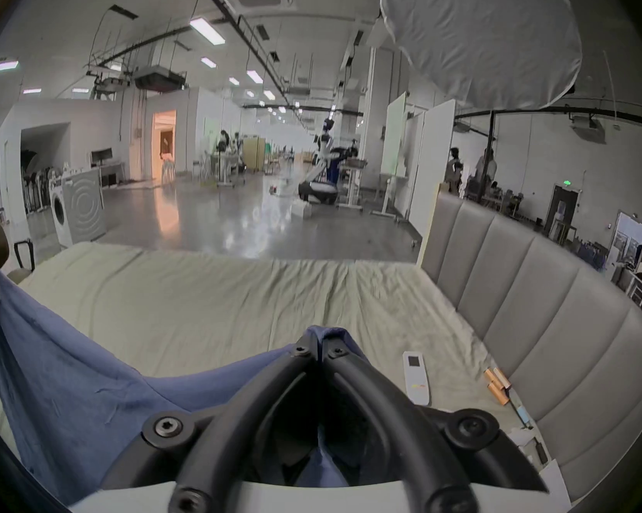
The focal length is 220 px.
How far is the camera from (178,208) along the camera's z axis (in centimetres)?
314.8

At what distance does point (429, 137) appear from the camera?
2.397 meters

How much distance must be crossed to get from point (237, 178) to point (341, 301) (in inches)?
236.07

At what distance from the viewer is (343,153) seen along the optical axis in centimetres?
364.4

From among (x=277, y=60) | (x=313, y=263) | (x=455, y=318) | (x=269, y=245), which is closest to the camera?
(x=455, y=318)

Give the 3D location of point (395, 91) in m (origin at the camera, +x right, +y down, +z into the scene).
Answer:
(1.961, -4.266, 4.415)

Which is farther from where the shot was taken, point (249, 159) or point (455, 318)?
point (249, 159)

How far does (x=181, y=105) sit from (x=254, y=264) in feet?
24.440

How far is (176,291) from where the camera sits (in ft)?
2.040

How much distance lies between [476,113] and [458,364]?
9.428 metres

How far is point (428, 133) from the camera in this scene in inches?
96.66

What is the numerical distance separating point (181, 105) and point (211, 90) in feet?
3.909

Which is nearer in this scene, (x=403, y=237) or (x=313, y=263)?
(x=313, y=263)

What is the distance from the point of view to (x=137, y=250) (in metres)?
0.813

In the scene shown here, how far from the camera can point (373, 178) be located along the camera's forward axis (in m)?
5.068

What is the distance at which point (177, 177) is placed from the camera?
571.0 centimetres

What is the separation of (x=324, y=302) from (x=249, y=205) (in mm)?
3235

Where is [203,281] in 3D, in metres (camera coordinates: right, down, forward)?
(-0.414, 0.091, 0.702)

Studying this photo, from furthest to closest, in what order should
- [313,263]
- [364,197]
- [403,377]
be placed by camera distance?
[364,197], [313,263], [403,377]

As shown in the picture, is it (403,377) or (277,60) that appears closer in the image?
(403,377)

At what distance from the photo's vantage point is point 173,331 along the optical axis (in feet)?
1.582

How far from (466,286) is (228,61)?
26.468ft

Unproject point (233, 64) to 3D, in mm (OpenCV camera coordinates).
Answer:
(-2800, -6035, 4780)
